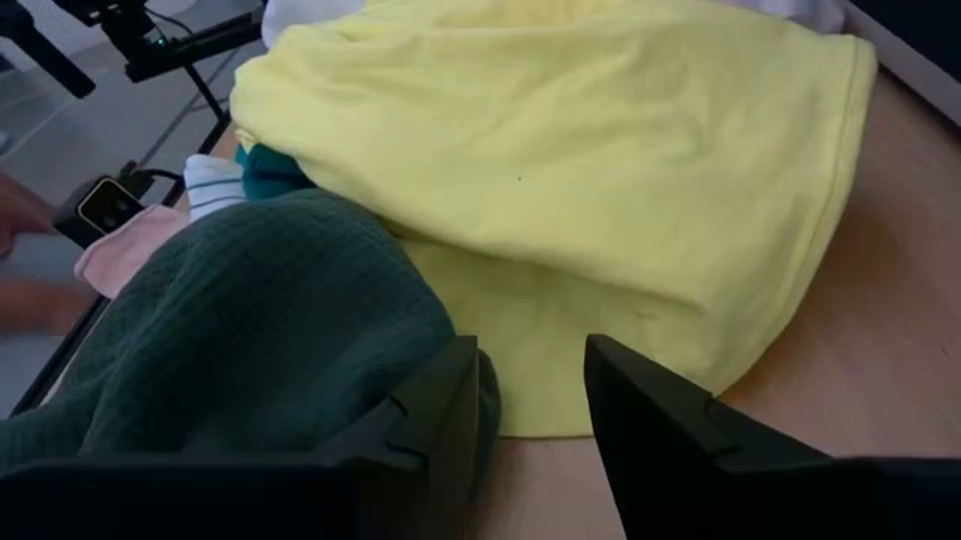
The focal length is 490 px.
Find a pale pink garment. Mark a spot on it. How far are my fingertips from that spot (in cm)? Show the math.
Where the fingertips would meet: pixel (532, 356), depth ≈ 10.9 cm
Pale pink garment: pixel (117, 254), depth ≈ 34.8 cm
Forward = object depth - fingertip depth = 34.8 - 10.9 = 23.9 cm
Right of the fingertips ≈ -27.6 cm
Down from the fingertips ≈ -3.2 cm
Distance = sqrt(forward^2 + right^2 + down^2) = sqrt(23.9^2 + (-27.6)^2 + (-3.2)^2) = 36.6 cm
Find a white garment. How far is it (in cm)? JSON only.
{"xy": [212, 173], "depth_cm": 32.5}
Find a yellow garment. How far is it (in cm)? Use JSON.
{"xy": [595, 147], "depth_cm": 20.1}
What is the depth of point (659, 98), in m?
0.20
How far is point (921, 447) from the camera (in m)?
0.15
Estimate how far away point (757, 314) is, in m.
0.16
